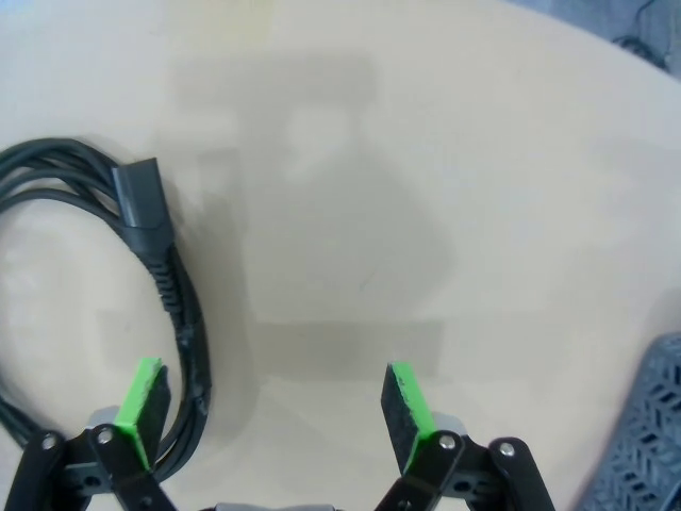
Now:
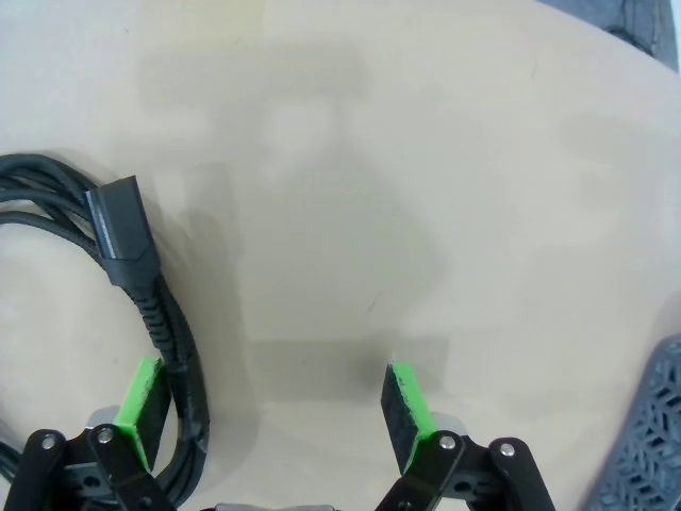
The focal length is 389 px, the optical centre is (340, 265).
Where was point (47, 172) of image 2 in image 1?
[78, 156]
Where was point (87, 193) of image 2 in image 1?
[113, 170]
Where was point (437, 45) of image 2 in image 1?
[427, 48]
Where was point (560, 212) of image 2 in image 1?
[546, 203]
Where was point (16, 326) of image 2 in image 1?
[38, 294]
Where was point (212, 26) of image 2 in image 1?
[227, 30]
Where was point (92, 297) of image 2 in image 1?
[111, 268]
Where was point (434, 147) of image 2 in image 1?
[423, 140]
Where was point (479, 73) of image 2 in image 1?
[466, 74]
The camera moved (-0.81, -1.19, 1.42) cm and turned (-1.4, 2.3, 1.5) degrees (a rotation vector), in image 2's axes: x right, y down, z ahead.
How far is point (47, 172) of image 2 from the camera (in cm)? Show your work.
Match in image 1: (78, 156)
Lens distortion: too large to triangulate
Depth by eye ≈ 10.8 cm
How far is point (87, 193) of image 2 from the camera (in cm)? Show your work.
Match in image 1: (113, 170)
Lens distortion: too large to triangulate
Depth by eye ≈ 9.6 cm
